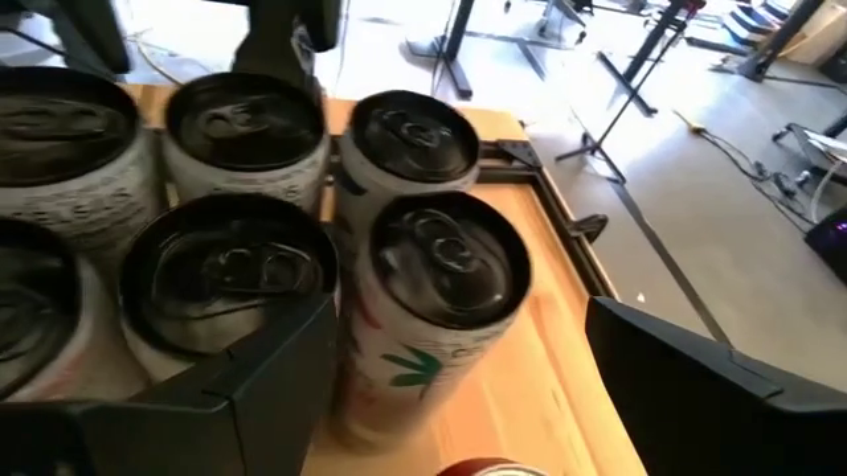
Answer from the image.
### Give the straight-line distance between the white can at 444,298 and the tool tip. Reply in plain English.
About 21 millimeters straight-line.

